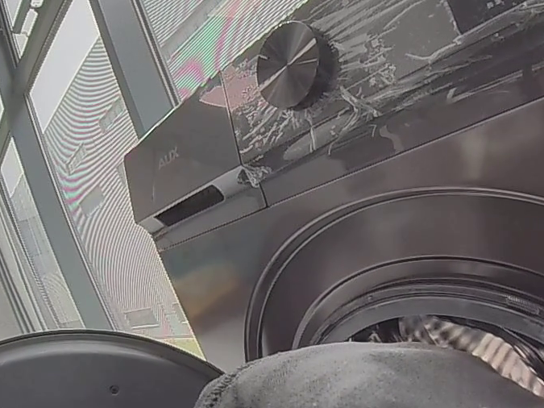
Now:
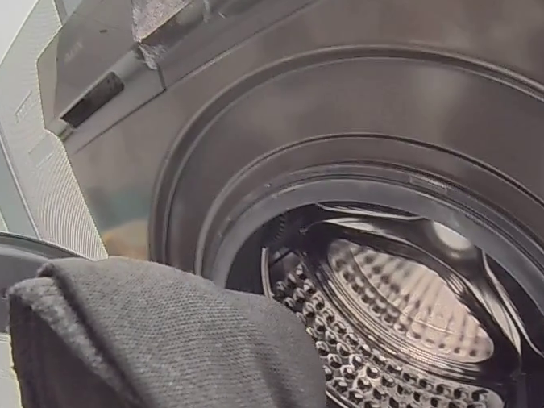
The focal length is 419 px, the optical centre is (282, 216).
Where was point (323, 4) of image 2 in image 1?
[426, 147]
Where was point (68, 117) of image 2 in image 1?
[162, 217]
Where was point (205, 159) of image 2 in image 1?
[306, 268]
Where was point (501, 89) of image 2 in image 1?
out of view
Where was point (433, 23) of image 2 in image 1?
[528, 171]
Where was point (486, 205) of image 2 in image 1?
out of view
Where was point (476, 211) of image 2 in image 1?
out of view
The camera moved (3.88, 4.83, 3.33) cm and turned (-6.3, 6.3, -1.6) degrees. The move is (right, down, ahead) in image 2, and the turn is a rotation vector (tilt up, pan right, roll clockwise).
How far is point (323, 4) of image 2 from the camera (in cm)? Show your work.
In image 1: (426, 147)
Lens distortion: too large to triangulate
Depth ~ 21.0 cm
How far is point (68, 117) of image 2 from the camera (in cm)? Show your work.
In image 1: (162, 217)
Lens distortion: too large to triangulate
Depth ~ 39.1 cm
